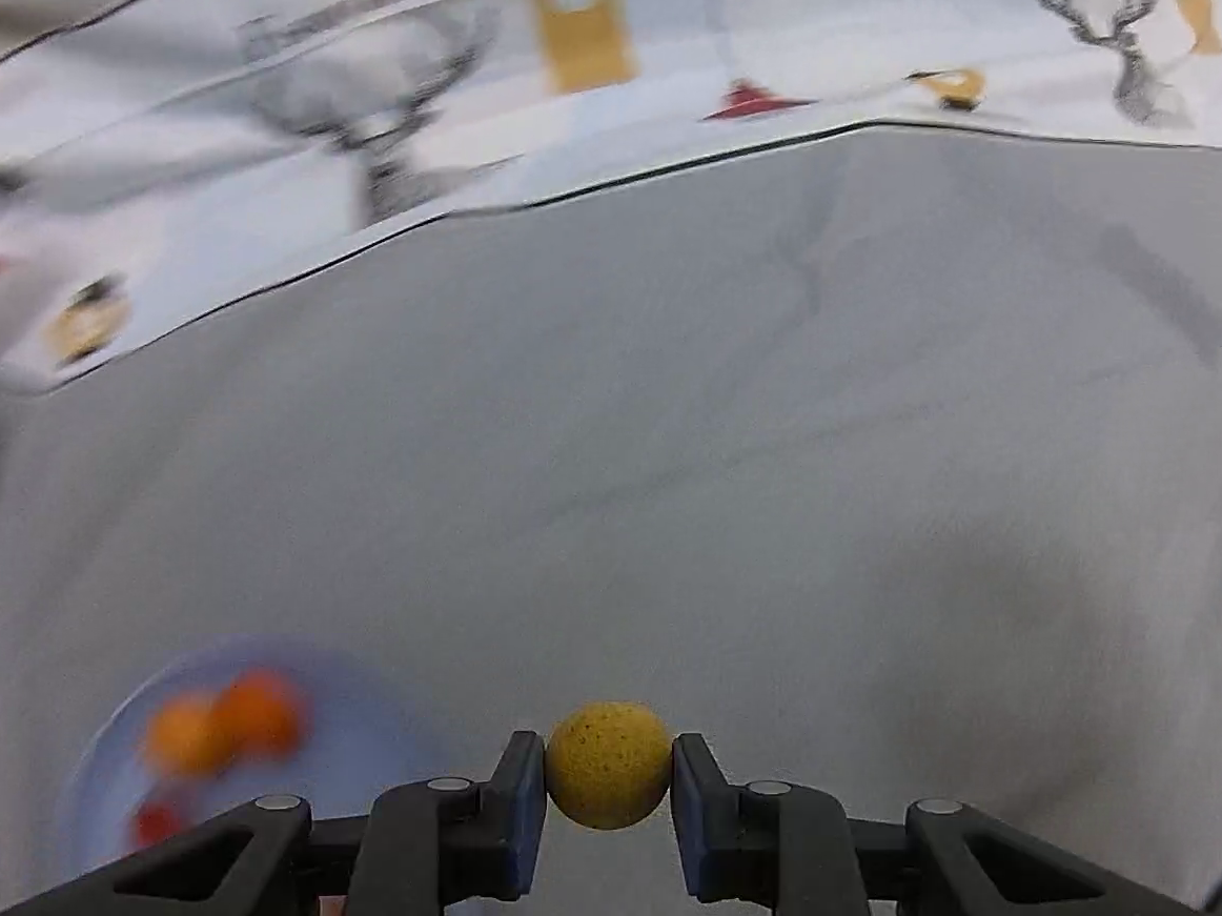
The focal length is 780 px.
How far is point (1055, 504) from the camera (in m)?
0.34
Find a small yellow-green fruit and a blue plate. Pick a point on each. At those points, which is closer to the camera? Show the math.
Small yellow-green fruit: pixel (608, 753), depth ~ 13.5 cm
Blue plate: pixel (362, 749), depth ~ 29.8 cm
Compare the depths: 13.5 < 29.8
Closer to the camera: small yellow-green fruit
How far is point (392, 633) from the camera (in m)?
0.33
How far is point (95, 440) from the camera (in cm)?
38.8
